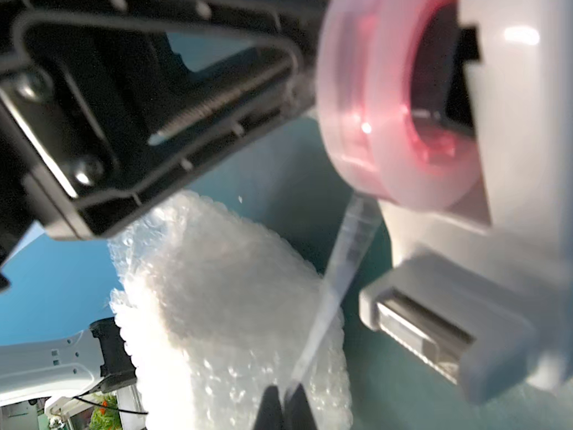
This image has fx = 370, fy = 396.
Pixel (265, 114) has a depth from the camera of 90 millimeters.
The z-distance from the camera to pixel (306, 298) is 182 millimeters.
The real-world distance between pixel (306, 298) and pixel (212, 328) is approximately 47 millimeters.
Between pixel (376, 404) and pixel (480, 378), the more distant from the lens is pixel (376, 404).
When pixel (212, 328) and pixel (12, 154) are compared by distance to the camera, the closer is pixel (12, 154).
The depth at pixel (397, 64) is 64 millimeters.
